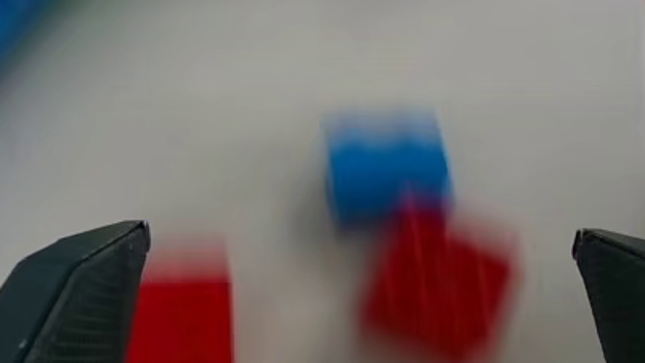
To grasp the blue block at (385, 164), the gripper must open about 0.03 meters.
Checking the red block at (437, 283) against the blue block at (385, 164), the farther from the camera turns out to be the blue block.
